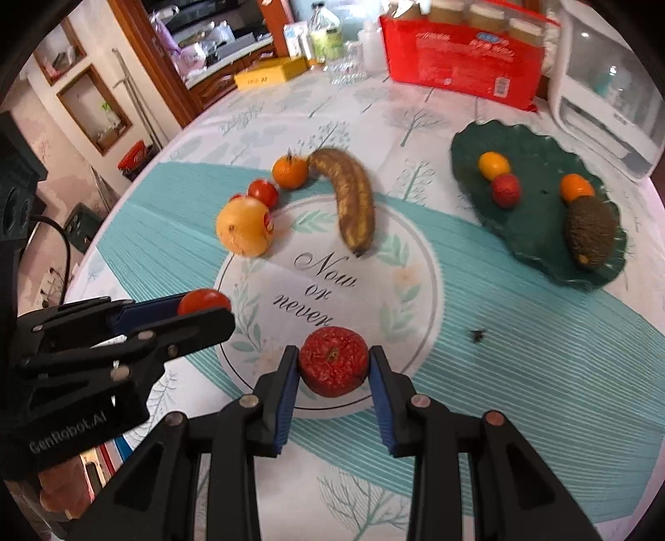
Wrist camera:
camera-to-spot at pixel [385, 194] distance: 23.8 cm.
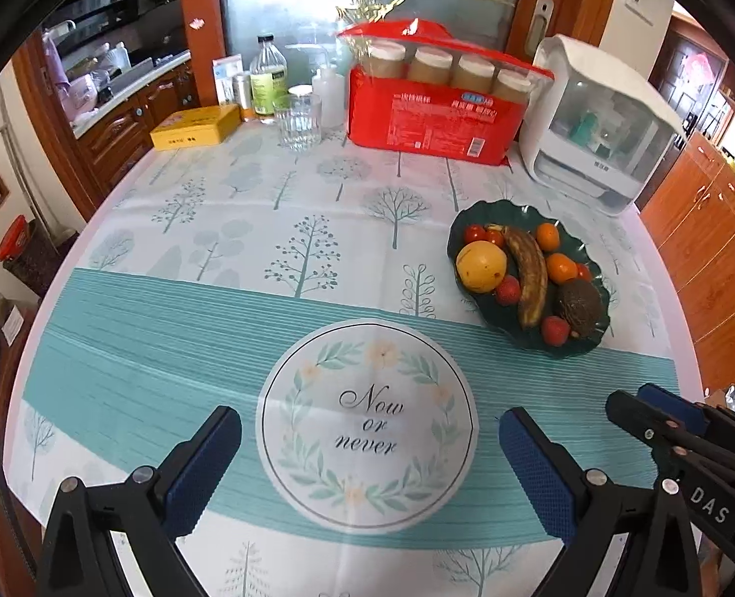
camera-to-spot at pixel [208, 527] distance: 19.1 cm.
